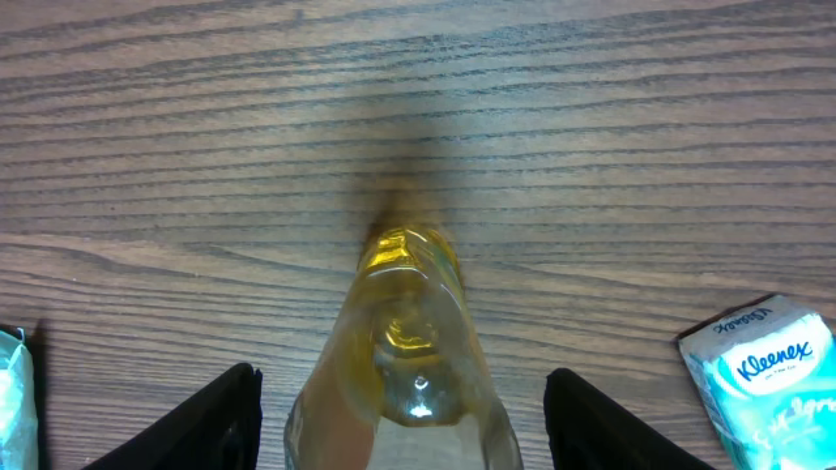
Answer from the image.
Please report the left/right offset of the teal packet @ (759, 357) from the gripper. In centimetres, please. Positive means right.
+14.5

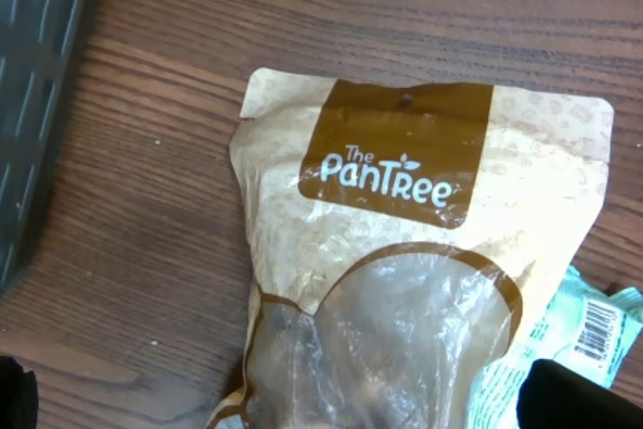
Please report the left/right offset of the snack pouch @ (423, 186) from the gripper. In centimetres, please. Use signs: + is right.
+6.6

